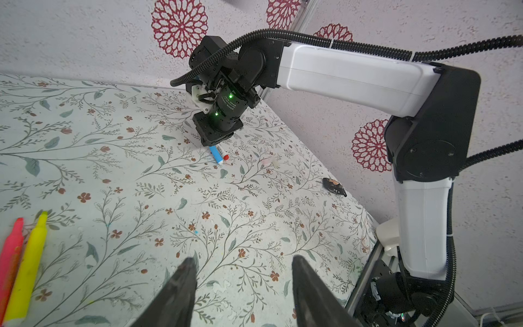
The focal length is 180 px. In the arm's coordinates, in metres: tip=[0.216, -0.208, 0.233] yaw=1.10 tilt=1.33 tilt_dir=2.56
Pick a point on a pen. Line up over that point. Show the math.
Pen: at (30, 267)
Going straight down, the gripper lands: below the picture
Offset right in the picture ≈ -0.173 m
Offset up in the picture ≈ 0.047 m
Picture right, in the arm's axes = (cos(yaw), sin(yaw)) = (cos(1.10), sin(1.10)) = (0.454, 0.891)
Picture up, in the arm's axes = (-sin(yaw), cos(yaw)) = (-0.891, 0.454)
Move = offset right × picture right + offset up × picture up = -0.173 × (0.454, 0.891) + 0.047 × (-0.891, 0.454) = (-0.120, -0.133) m
Goal = tip + move = (0.216, -0.208) + (-0.120, -0.133) = (0.096, -0.341) m
Distance to move = √((-0.120)² + (-0.133)²) = 0.179 m
Already lined up (within 0.02 m)? 0.179 ≥ 0.02, so no
